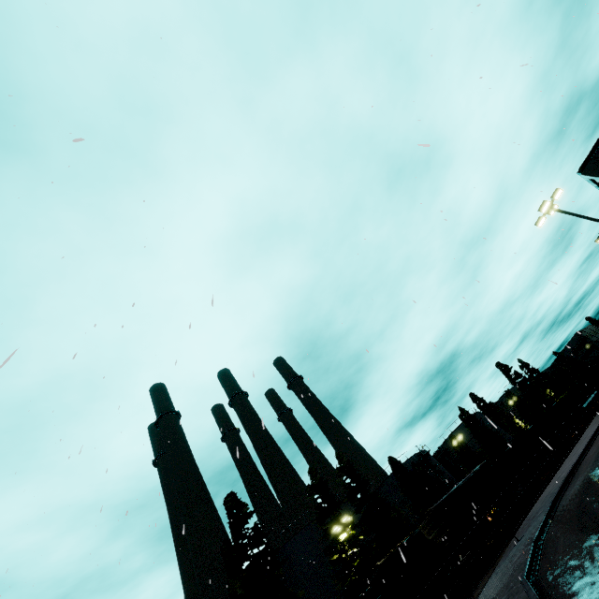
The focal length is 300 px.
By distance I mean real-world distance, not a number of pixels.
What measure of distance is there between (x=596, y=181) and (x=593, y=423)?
124 ft

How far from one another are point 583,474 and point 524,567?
1114cm

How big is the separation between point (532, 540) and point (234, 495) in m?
28.0

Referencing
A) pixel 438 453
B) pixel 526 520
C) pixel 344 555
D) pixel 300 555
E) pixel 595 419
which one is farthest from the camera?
pixel 438 453

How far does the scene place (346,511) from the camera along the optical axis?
3906 centimetres

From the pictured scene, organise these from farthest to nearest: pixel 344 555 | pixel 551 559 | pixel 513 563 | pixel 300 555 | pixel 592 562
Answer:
pixel 300 555 > pixel 344 555 > pixel 513 563 > pixel 551 559 > pixel 592 562

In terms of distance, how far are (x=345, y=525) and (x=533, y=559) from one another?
2098 centimetres

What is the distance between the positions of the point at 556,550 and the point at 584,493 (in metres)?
5.76

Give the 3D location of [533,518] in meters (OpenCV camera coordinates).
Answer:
(17.79, 16.72, 22.81)

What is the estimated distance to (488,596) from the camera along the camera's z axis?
16641mm

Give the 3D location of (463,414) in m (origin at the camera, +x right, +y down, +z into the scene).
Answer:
(31.16, 21.75, 56.81)

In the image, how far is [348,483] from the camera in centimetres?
3816

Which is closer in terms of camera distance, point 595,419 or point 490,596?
point 490,596

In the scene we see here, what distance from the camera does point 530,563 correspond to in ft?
48.3

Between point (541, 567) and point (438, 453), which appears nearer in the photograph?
point (541, 567)

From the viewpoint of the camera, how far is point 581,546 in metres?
11.6

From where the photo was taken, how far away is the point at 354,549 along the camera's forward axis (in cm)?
2911

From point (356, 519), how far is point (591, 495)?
3020cm

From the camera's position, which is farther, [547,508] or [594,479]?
[547,508]

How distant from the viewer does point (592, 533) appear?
38.2 feet

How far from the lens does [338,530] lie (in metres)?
30.9

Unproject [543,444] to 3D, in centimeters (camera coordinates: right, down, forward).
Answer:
(3050, 1809, 3747)

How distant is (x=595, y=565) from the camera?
9.37 metres
